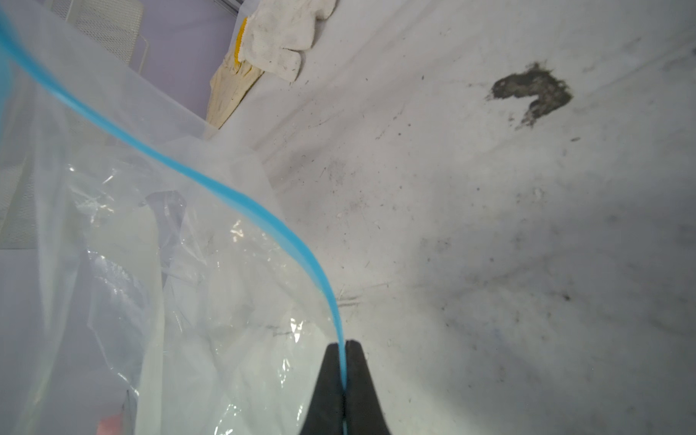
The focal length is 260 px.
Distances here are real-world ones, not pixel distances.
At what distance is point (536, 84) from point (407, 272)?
0.098 metres

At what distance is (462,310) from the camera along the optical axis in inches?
4.56

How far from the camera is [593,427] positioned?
0.084 meters

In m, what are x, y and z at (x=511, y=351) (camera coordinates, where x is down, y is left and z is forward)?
(0.048, -0.062, 0.102)

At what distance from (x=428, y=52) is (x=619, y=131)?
0.102m

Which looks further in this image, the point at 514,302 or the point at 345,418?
the point at 514,302

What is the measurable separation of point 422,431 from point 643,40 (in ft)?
0.544

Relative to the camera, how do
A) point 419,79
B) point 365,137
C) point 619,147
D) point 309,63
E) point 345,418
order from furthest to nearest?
point 309,63 > point 365,137 > point 419,79 > point 619,147 > point 345,418

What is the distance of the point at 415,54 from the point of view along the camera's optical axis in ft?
0.527

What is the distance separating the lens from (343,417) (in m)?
0.066

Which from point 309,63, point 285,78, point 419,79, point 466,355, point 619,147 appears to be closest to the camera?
point 619,147

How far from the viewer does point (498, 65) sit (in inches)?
4.88

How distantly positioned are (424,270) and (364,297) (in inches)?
1.61

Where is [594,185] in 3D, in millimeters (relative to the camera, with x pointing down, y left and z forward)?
(-11, -88, 94)

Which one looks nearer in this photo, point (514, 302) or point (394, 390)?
point (514, 302)

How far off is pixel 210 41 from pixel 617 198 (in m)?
0.640

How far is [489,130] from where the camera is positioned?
4.80 inches

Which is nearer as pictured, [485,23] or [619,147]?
[619,147]

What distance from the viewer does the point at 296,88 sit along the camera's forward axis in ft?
0.860

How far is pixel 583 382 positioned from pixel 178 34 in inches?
25.98

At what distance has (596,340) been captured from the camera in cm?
8.7

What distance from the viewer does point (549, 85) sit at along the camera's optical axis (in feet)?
0.354

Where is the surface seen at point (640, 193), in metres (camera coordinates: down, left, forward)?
(-0.007, -0.095, 0.086)
